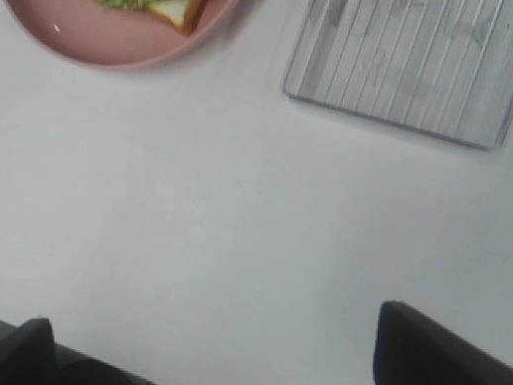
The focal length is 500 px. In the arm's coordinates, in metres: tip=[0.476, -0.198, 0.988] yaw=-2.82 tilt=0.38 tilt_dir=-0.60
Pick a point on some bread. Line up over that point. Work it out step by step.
Bread: at (180, 11)
Where the gripper would land: (277, 239)
Error right in the image ≈ -0.070 m
Error up in the image ≈ 0.161 m
Image right, in the arm's axes = (cos(yaw), sin(yaw)) = (cos(-2.82), sin(-2.82)) = (-0.949, -0.316)
Image up, in the arm's axes = (-sin(yaw), cos(yaw)) = (0.316, -0.949)
Move = error right · image right + error up · image up = -0.070 · (-0.949, -0.316) + 0.161 · (0.316, -0.949) = (0.117, -0.131) m
Target = tip + move = (0.476, -0.198) + (0.117, -0.131) = (0.593, -0.329) m
Distance to move = √(0.117² + (-0.131)²) = 0.176 m
Lined up before the move (within 0.02 m)? 0.176 ≥ 0.02, so no
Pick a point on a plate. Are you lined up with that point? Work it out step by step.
Plate: at (83, 30)
Where the gripper would land: (277, 239)
Error right in the image ≈ -0.153 m
Error up in the image ≈ 0.158 m
Image right, in the arm's axes = (cos(yaw), sin(yaw)) = (cos(-2.82), sin(-2.82)) = (-0.949, -0.316)
Image up, in the arm's axes = (-sin(yaw), cos(yaw)) = (0.316, -0.949)
Move = error right · image right + error up · image up = -0.153 · (-0.949, -0.316) + 0.158 · (0.316, -0.949) = (0.195, -0.102) m
Target = tip + move = (0.476, -0.198) + (0.195, -0.102) = (0.671, -0.300) m
Distance to move = √(0.195² + (-0.102)²) = 0.220 m
Lined up (within 0.02 m)? 0.220 ≥ 0.02, so no
